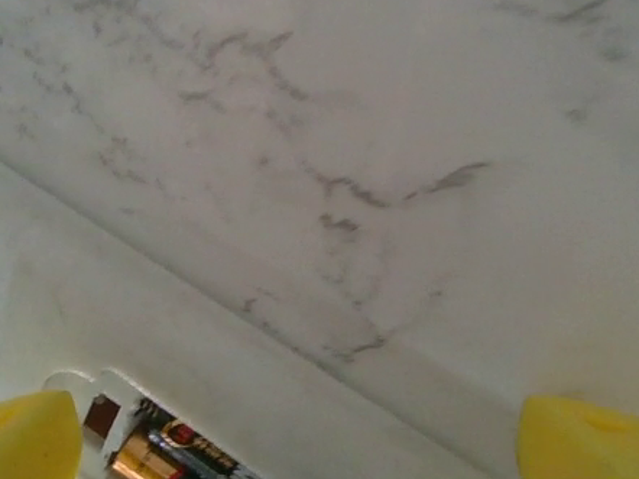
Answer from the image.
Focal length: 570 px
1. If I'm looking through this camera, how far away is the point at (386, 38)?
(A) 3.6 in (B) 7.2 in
(A)
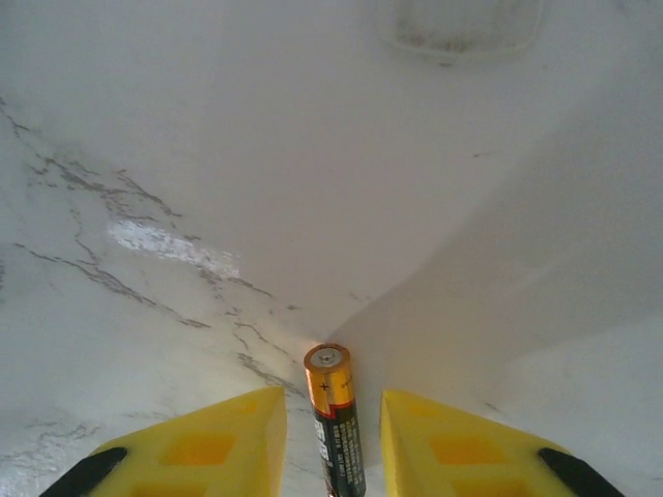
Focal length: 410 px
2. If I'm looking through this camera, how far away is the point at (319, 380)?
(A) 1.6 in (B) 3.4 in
(B)
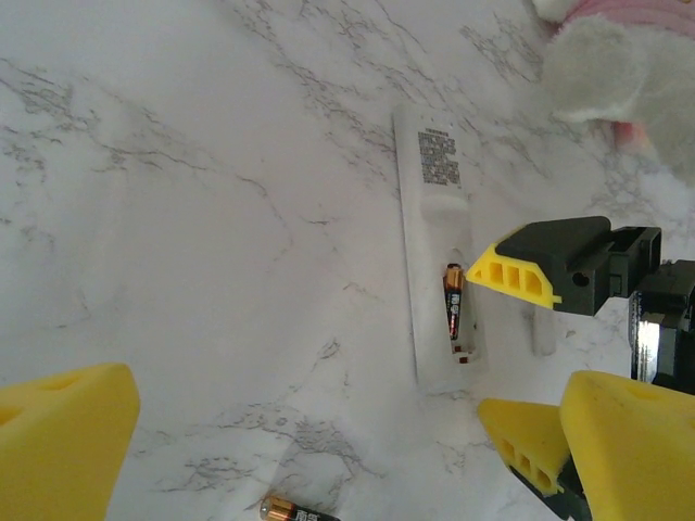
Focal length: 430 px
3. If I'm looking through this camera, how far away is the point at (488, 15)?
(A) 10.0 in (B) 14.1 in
(B)
